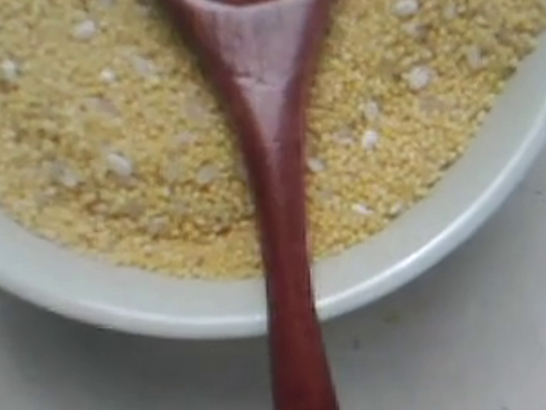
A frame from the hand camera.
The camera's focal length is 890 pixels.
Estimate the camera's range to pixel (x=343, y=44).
15.7 cm.
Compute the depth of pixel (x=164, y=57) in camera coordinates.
15.8 cm.
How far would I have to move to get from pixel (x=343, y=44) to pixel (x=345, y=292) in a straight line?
4.3 cm.
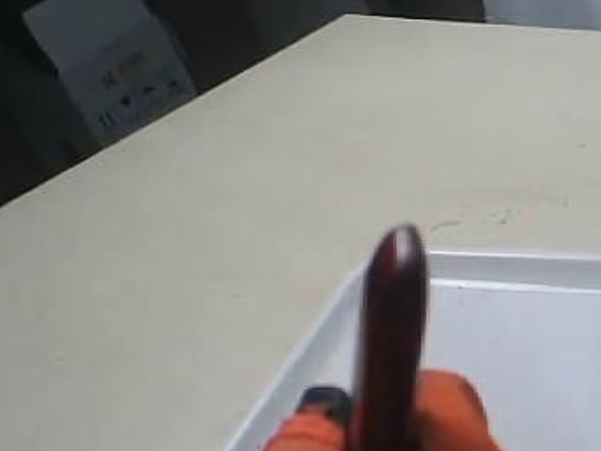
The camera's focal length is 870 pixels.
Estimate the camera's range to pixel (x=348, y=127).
62.7 cm.
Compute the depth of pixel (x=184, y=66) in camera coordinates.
153.2 cm.
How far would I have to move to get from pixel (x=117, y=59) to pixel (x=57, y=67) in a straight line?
10.1 cm.
